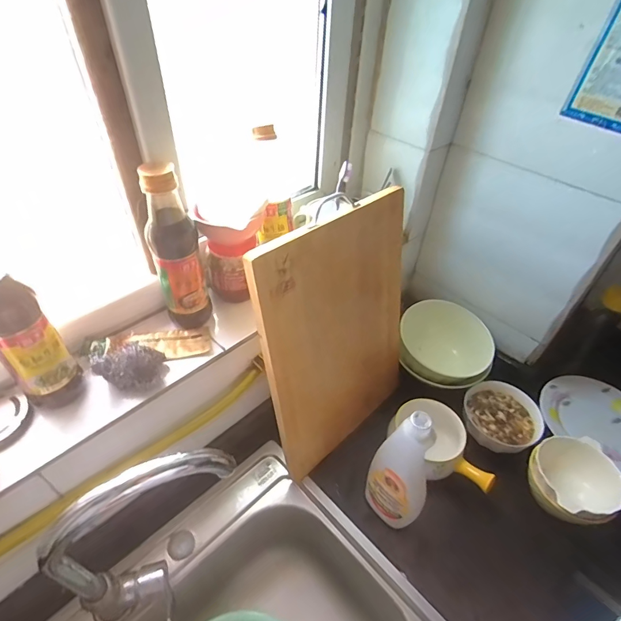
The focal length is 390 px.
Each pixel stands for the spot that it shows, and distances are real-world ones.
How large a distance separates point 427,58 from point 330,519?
2.532 ft

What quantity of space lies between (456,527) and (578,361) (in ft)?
2.21

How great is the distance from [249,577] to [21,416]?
2.076ft

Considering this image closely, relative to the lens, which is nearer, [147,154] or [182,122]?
[147,154]

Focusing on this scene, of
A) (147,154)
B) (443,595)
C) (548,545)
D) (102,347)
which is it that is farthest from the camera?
(548,545)

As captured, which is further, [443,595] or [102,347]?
[443,595]

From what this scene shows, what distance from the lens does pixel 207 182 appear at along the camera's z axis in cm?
81.1

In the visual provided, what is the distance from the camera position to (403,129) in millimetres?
748

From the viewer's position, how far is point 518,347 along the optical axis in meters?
0.86

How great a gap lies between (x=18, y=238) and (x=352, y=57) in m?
0.60

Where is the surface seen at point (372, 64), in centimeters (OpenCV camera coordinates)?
(10.8, -42.8, 68.4)

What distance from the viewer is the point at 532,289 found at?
2.569 ft

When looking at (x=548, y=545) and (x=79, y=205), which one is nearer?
(x=79, y=205)

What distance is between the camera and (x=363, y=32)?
2.116 ft

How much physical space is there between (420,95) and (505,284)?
413 millimetres

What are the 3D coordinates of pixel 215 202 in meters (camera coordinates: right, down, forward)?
(-0.202, -0.229, 0.833)

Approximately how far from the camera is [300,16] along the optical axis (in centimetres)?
61.5

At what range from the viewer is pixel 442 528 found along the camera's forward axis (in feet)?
2.40

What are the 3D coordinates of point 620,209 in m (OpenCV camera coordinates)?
(0.479, -0.156, 0.606)

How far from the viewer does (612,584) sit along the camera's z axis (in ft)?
2.08

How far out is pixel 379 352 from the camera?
0.74m

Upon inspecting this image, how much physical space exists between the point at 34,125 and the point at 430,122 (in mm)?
605

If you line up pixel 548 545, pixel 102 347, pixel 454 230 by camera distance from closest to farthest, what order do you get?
pixel 102 347 → pixel 548 545 → pixel 454 230
